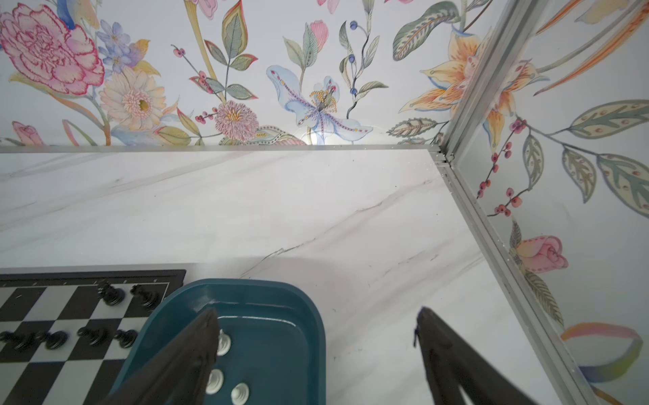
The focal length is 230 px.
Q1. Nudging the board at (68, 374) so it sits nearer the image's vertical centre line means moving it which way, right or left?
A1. right

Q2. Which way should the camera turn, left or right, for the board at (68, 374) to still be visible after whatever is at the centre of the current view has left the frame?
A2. left

